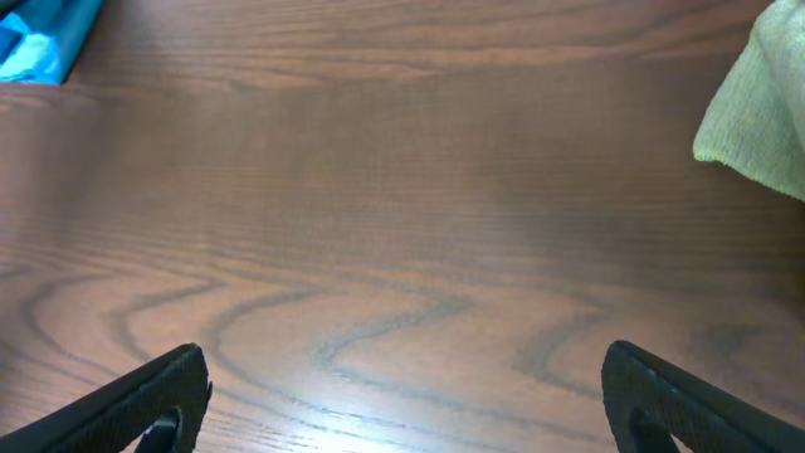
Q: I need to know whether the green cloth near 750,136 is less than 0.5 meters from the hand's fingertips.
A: yes
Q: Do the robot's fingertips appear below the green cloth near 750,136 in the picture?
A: yes
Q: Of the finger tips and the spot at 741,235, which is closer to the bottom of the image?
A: the finger tips
